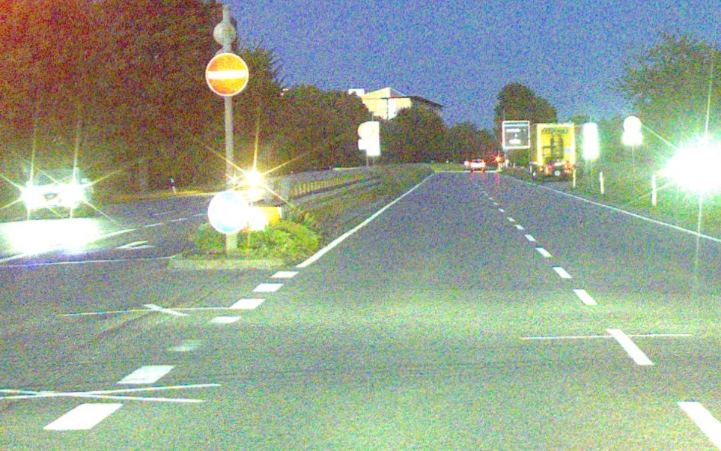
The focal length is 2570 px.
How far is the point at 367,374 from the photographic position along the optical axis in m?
18.3

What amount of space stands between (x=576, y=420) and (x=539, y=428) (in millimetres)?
693

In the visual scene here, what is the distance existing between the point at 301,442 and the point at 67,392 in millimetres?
3219

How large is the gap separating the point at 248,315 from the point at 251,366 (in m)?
6.46

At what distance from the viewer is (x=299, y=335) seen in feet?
73.2

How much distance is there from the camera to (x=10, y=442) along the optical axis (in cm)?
1404

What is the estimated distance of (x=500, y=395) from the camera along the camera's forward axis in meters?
16.8

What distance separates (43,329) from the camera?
78.1 ft

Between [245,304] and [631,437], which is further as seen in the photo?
[245,304]

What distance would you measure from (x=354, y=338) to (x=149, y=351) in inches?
89.8

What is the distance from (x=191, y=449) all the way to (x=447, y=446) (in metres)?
1.37

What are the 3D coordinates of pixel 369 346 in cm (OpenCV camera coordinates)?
(8, 99, 2112)

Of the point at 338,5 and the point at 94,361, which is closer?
the point at 94,361

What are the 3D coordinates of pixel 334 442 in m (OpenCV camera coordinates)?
(-0.14, 1.17, 13.99)

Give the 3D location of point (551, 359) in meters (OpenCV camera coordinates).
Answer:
(1.47, 1.02, 19.69)

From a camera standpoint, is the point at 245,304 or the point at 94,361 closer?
the point at 94,361

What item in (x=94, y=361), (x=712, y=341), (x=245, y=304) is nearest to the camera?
(x=94, y=361)

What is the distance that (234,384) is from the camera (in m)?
17.5

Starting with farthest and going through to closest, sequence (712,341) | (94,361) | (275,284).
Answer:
(275,284)
(712,341)
(94,361)

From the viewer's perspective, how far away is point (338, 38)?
119 feet

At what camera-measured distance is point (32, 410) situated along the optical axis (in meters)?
15.8

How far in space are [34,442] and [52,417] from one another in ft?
4.99

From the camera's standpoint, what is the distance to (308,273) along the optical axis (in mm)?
32837
